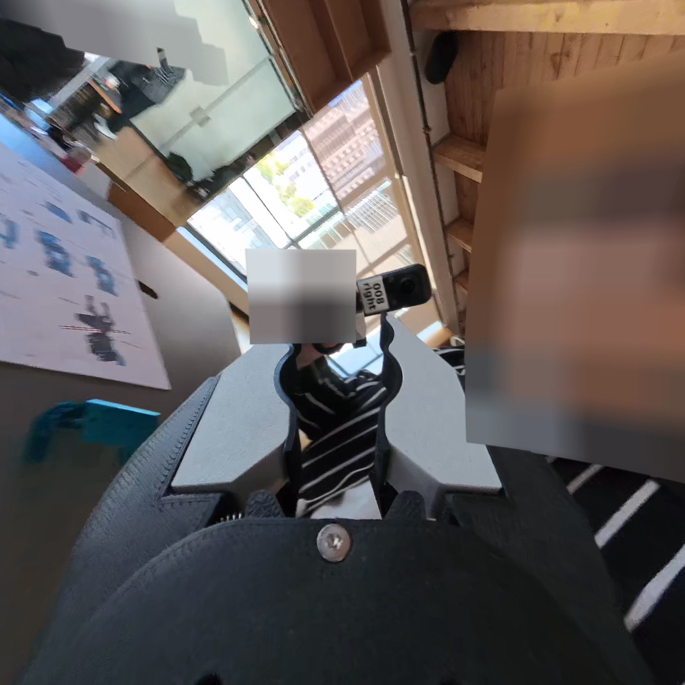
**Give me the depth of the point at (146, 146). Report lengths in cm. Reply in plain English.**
The z-distance from the camera to the point at (146, 146) is 223.8 cm.

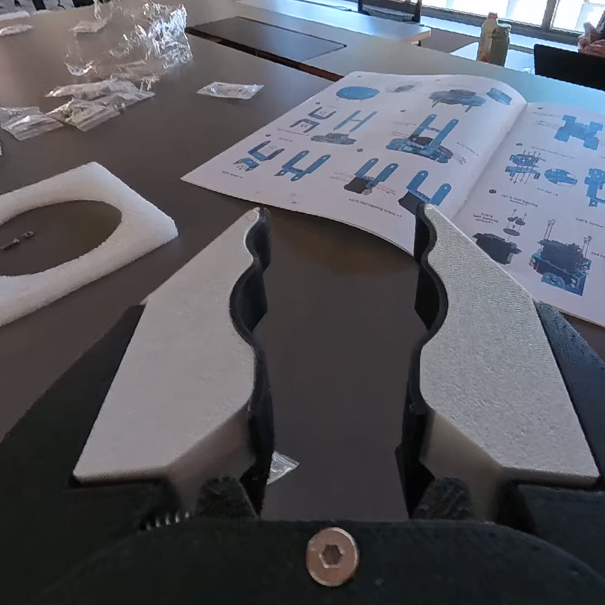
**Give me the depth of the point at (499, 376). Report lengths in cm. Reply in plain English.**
The z-distance from the camera to the point at (499, 376) is 7.5 cm.

